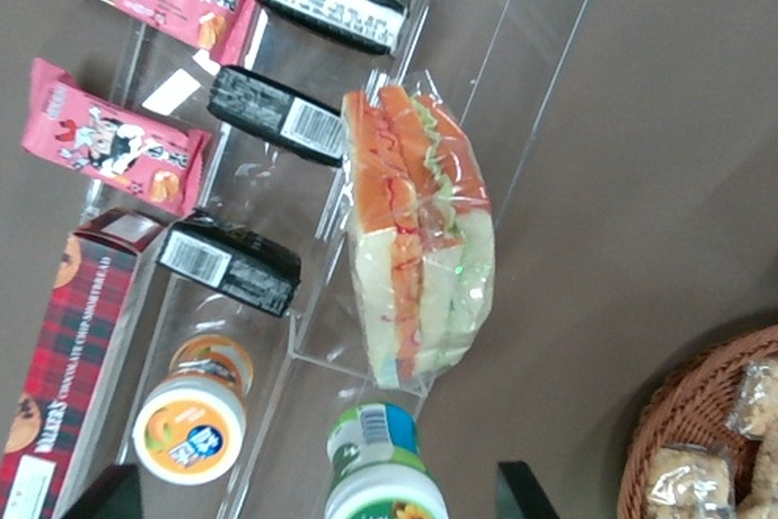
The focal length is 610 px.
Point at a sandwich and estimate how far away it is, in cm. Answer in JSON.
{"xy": [418, 250], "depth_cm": 20.7}
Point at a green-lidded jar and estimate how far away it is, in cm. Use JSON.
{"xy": [389, 515], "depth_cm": 25.6}
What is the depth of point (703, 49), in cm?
44.2
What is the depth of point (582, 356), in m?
0.496
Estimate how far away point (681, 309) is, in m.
0.490
